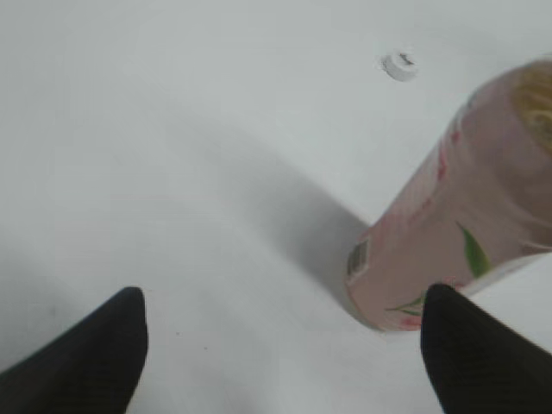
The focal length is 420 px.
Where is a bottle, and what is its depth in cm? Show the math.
Position in the image: (468, 220)
Endpoints: (422, 163), (540, 255)
Span in pixels = sqrt((540 - 422)**2 + (255 - 163)**2) = 150 px
Physical span ~ 5.7 cm
Distance = focal length * physical span / span in pixels = 420 * 5.7 / 150 = 16.0 cm
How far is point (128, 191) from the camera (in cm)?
29.8
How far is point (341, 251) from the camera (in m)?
0.296
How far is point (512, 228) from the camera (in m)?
0.145
